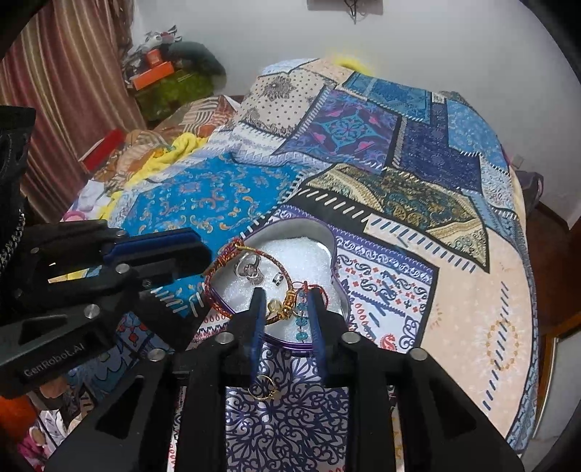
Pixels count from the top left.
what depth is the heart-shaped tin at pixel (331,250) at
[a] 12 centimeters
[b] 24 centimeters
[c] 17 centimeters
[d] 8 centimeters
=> [c]
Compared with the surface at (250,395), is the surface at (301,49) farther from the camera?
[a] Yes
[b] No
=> [a]
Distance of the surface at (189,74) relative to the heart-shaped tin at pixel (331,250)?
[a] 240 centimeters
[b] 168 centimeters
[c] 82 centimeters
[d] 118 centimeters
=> [b]
